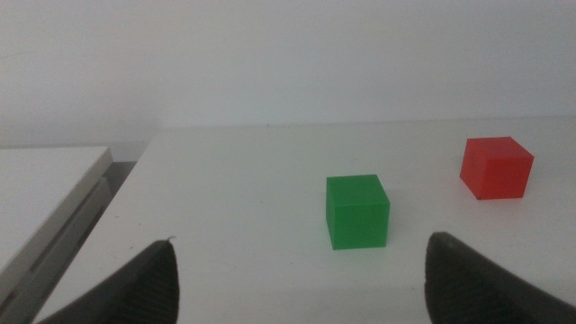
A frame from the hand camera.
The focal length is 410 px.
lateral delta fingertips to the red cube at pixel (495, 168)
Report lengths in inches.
The lateral offset of the red cube at pixel (495, 168) from the gripper fingertips is 8.3 in to the right.
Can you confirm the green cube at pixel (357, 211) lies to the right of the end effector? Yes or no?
yes
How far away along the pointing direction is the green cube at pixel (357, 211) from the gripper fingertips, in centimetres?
The forward offset of the green cube at pixel (357, 211) from the gripper's fingertips along the gripper's pointing direction is 21.6 cm.
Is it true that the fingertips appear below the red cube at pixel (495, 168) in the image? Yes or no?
Yes.
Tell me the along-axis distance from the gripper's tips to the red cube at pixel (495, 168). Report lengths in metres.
The axial distance from the jaws to the red cube at pixel (495, 168) is 0.289 m.
